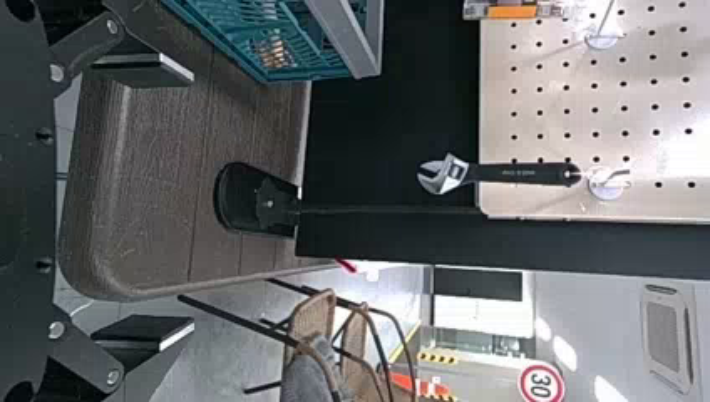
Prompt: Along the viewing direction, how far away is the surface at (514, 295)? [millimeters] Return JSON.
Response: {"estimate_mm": 4224}

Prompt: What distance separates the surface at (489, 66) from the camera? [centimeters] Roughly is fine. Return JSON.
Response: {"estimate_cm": 47}

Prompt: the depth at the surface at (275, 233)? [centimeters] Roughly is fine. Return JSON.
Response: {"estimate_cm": 51}

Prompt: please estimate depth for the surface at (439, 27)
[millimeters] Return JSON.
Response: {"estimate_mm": 528}

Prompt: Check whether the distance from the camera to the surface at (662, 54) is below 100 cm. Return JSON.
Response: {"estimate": true}

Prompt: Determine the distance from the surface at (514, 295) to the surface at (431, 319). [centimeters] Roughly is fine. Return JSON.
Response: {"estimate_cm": 104}

